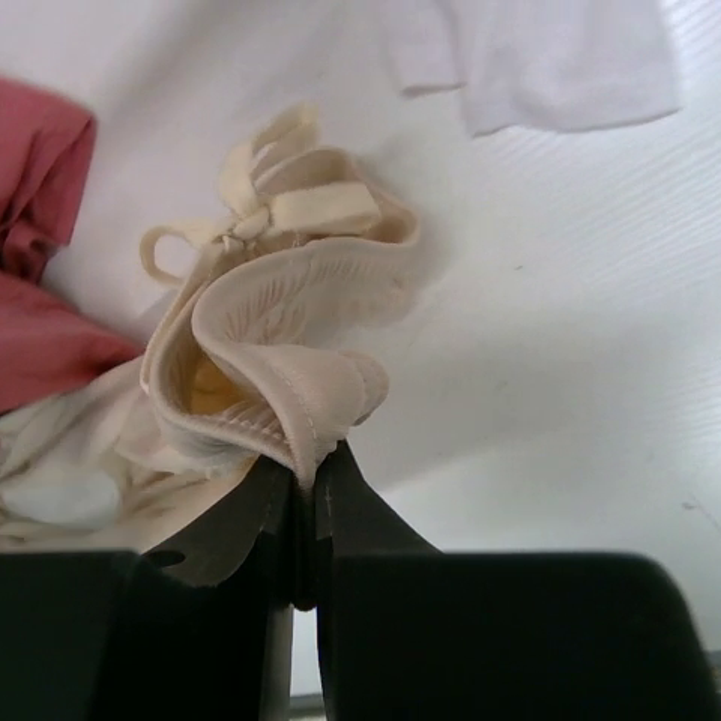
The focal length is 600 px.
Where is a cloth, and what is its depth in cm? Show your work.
Location: (535, 63)
Edges: (394, 67), (673, 67)
Span in pixels = 673 - 394 = 279 px
Real span ≈ 12.4 cm
Distance = focal length * real span / span in pixels = 600 * 12.4 / 279 = 26.7 cm
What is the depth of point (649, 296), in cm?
27.7
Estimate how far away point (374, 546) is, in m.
0.077
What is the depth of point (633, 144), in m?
0.261
